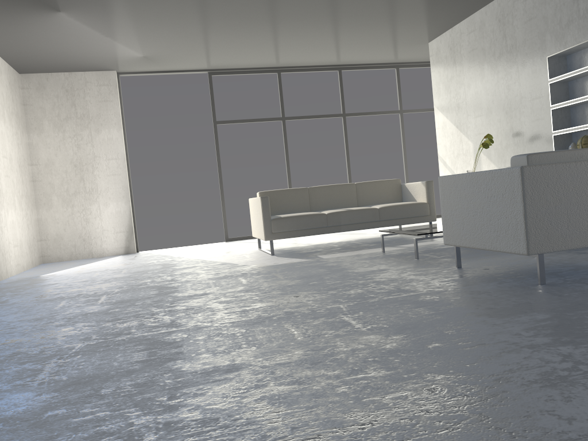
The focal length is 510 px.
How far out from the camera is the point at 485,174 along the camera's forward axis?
274 centimetres

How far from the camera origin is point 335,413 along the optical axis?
50.2 inches

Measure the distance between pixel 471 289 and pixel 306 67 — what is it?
5.77 m

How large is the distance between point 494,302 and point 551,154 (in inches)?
34.4

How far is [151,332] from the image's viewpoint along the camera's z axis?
2313 mm

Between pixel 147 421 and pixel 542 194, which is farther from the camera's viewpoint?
pixel 542 194

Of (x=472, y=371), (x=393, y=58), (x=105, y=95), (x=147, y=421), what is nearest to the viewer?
(x=147, y=421)

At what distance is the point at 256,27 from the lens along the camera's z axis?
576 centimetres

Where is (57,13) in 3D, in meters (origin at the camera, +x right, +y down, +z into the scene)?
(-2.24, -1.96, 4.82)

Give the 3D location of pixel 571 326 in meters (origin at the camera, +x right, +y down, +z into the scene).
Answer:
(0.98, 0.37, 1.80)

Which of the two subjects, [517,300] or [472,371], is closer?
[472,371]

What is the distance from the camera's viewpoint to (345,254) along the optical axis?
15.0 ft

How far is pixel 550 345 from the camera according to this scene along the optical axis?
162cm

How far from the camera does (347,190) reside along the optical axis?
583 cm

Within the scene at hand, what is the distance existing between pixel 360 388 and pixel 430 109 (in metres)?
7.41

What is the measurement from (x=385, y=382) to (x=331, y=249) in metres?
3.63

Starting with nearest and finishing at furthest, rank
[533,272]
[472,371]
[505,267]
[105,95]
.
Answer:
[472,371], [533,272], [505,267], [105,95]

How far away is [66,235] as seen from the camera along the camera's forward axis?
681 centimetres

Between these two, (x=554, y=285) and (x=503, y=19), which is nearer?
(x=554, y=285)

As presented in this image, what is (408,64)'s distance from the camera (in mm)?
8031

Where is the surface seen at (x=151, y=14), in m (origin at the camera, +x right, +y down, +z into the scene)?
(-1.41, -2.05, 5.07)

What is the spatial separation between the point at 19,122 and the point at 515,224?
6088 mm

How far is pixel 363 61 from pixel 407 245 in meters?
3.92
